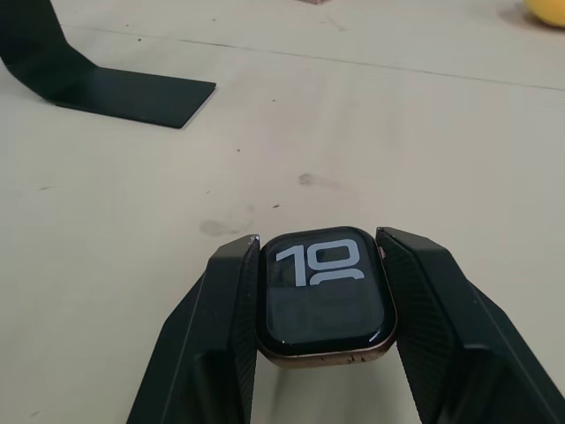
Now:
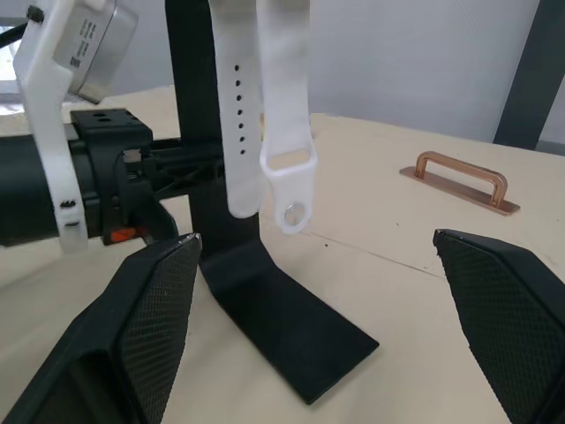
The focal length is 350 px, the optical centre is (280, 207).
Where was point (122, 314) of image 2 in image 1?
on the gripper
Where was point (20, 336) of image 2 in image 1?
out of view
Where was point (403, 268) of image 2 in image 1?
[215, 47]
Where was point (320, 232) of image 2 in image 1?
[142, 34]
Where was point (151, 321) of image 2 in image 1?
on the gripper
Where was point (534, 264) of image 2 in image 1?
on the gripper
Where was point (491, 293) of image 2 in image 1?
on the gripper
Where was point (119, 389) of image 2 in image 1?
on the gripper
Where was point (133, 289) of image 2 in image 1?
on the gripper
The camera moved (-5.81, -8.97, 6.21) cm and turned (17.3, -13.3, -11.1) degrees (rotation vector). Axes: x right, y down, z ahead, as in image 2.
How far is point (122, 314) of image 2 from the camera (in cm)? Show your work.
Same point in image 1: it moves with the camera, so can't triangulate
Depth by eye ~ 6.1 cm
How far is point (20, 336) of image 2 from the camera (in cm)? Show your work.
Same point in image 1: out of view, so can't triangulate
Depth by eye ~ 19.7 cm
